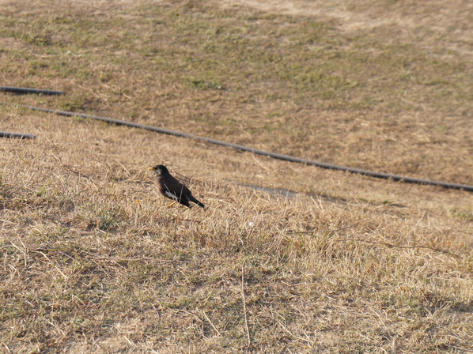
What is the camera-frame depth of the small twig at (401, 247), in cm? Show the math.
Edges: (339, 240), (463, 258)
Real size parallel to the image plane ≈ 36.9 cm
Apparent size = √((463 - 339)² + (258 - 240)²) = 125 px
Focal length ≈ 1300 px
Distance = focal length · real size / apparent size = 1300 · 36.9 / 125 = 383.8 cm
